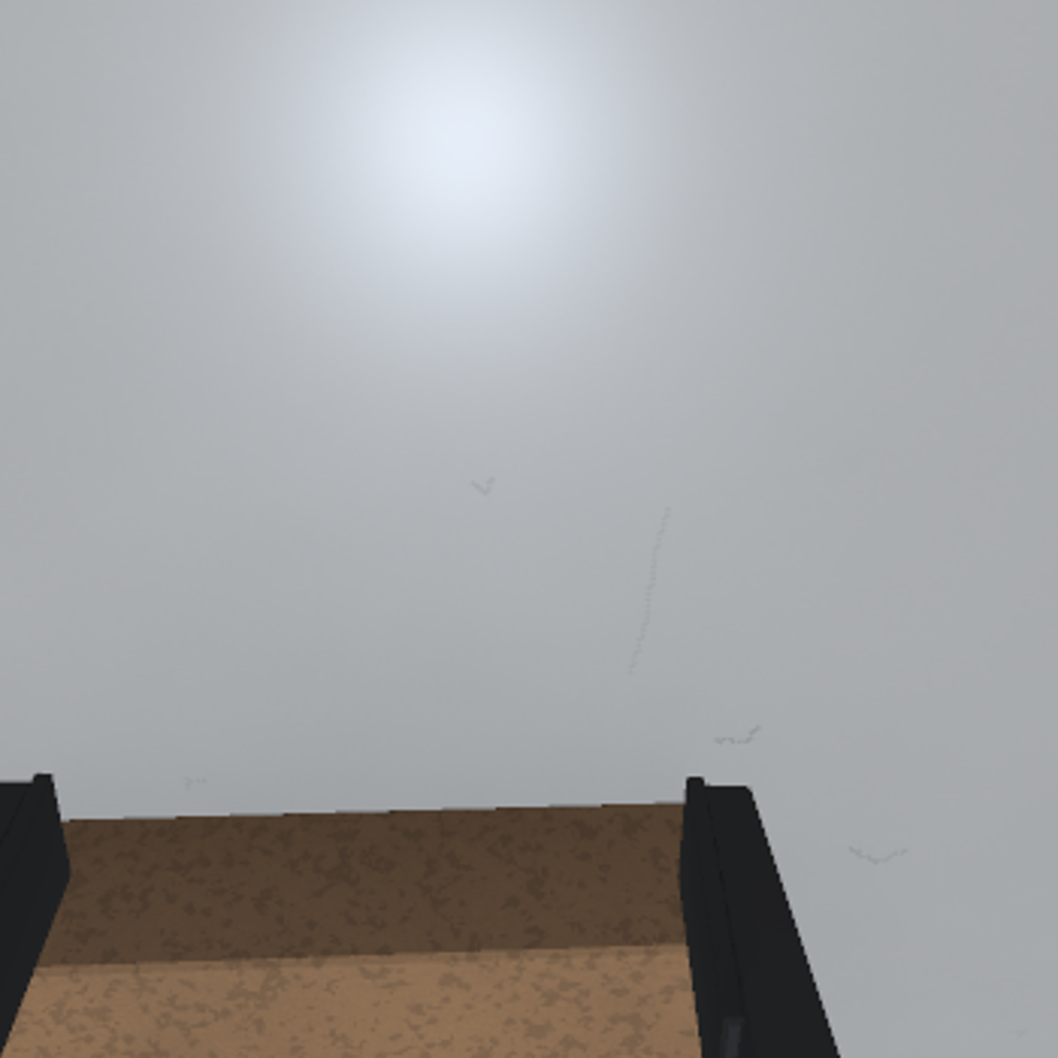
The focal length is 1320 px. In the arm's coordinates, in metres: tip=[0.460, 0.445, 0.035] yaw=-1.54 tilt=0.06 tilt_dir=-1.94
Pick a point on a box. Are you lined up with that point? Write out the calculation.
Box: pixel (367, 956)
Spot straight below the gripper: (389, 546)
Error right in the picture: about -0.003 m
Error up in the picture: about -0.046 m
Picture right, in the arm's axes = (cos(yaw), sin(yaw)) = (cos(-1.54), sin(-1.54)) = (0.031, -1.000)
Picture up, in the arm's axes = (-sin(yaw), cos(yaw)) = (1.000, 0.031)
Move = error right * picture right + error up * picture up = -0.003 * (0.031, -1.000) + (-0.046) * (1.000, 0.031) = (-0.046, 0.002) m
New position = tip + move = (0.460, 0.445) + (-0.046, 0.002) = (0.414, 0.447) m
Length of the move = sqrt((-0.046)^2 + 0.002^2) = 0.046 m
Lined up (within 0.02 m)? 0.046 >= 0.02, so no
